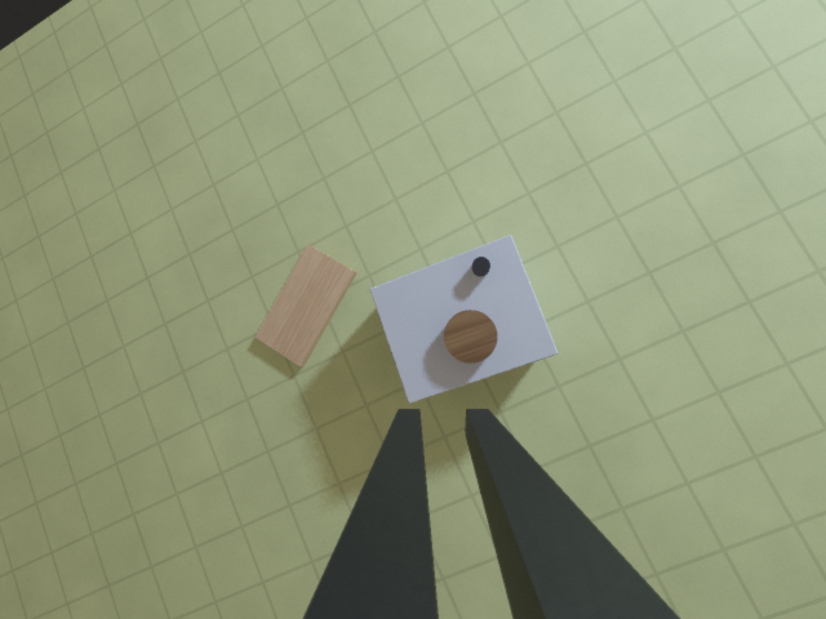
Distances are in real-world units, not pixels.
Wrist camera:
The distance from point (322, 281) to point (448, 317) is 8.7 cm.
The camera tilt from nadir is 10°.
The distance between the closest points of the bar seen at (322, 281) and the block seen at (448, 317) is 2.3 cm.
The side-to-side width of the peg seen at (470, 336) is 2.4 cm.
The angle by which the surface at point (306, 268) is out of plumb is 90°.
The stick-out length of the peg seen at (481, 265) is 0.7 cm.
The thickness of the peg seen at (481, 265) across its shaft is 0.8 cm.
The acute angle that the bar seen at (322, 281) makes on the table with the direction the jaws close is 60°.
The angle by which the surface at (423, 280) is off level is 0°.
